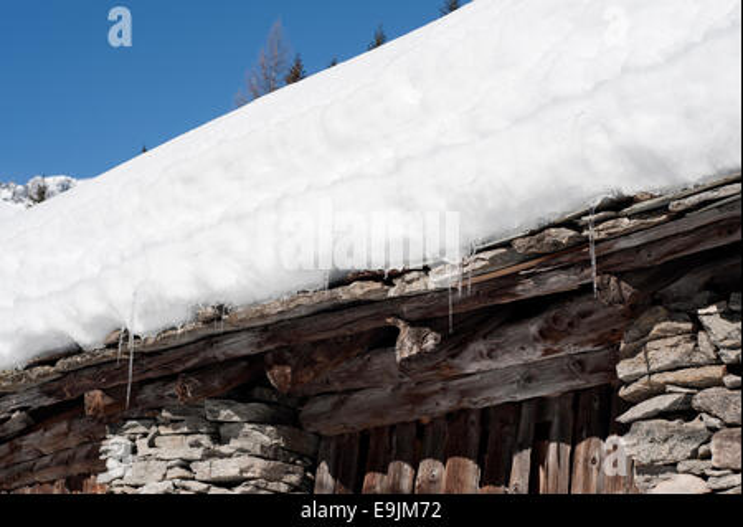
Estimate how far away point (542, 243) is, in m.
3.299
